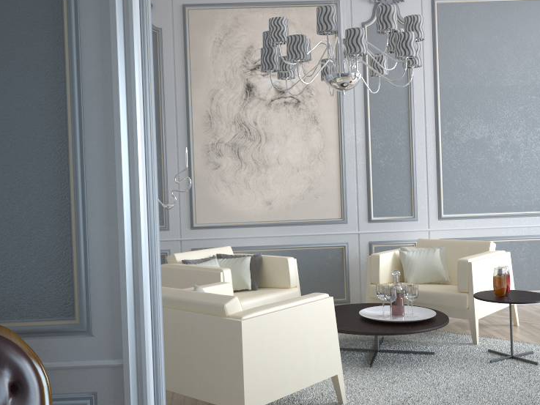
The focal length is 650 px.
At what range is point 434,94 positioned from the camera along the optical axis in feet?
17.8

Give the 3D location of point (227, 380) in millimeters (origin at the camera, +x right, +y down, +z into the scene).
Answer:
(-181, 753, 2762)

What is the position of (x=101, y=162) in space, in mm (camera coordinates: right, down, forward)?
(-437, -103, 1668)

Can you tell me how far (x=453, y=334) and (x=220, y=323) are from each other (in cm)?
234

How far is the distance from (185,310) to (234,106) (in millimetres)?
2664

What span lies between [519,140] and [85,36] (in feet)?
15.2

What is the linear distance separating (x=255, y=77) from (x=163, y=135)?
35.0 inches

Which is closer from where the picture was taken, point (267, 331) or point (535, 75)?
point (267, 331)

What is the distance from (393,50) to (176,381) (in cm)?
249

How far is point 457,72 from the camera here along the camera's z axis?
544cm

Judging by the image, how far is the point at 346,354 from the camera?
413 centimetres

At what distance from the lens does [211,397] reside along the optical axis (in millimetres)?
2825

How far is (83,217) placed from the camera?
166cm

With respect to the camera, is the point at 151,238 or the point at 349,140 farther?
the point at 349,140

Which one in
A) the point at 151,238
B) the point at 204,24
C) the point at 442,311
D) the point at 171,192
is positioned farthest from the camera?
the point at 204,24

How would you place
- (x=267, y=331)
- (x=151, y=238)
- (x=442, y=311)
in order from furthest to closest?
(x=442, y=311) → (x=267, y=331) → (x=151, y=238)

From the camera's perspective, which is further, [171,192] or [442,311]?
[171,192]

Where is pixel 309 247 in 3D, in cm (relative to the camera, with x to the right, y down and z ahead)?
(32, 37, 538)

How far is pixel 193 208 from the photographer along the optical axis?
209 inches

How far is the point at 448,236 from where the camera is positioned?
18.0ft

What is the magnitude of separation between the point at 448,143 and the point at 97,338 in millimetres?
4322

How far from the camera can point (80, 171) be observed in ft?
5.43

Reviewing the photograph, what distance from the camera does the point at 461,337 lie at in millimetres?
4481
